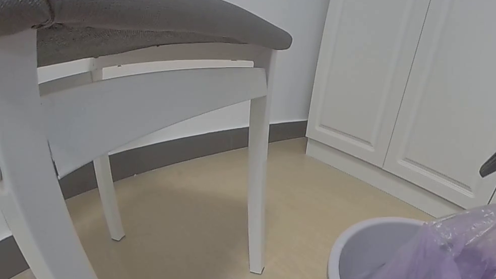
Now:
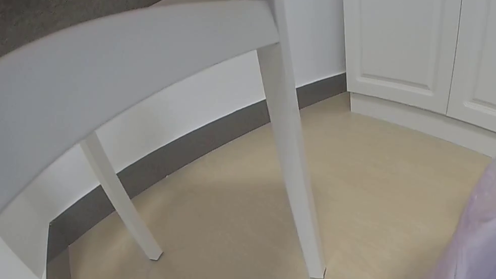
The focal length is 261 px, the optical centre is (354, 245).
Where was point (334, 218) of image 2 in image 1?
[276, 233]
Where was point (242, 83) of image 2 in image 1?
[219, 110]
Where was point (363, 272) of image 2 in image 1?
[293, 274]
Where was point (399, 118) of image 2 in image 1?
[344, 166]
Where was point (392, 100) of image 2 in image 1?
[341, 150]
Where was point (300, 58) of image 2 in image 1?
[276, 103]
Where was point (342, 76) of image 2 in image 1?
[304, 123]
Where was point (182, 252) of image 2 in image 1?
[143, 238]
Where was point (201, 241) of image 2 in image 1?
[161, 233]
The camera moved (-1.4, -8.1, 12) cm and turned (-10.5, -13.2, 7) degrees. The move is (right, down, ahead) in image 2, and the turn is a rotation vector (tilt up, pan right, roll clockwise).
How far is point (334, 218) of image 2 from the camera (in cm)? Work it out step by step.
Match in image 1: (276, 233)
Lens distortion: small
Without the rotation = (276, 233) rotated by (10.5, 13.2, -7) degrees = (334, 191)
Disparity in y = 191 - 218 = -27 px
Pixels from centre = 191 - 245 = -54 px
Depth = (focal length × move down - pixels from centre × move ahead) / disparity = (261 × (-8.1) - (-54) × 12) / (-27) = (-2114.1 - (-648)) / (-27) = -1466.1 / (-27) = 54.3 cm
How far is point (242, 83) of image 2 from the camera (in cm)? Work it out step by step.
Match in image 1: (219, 110)
Lens distortion: too large to triangulate
Estimated depth ≈ 76.5 cm
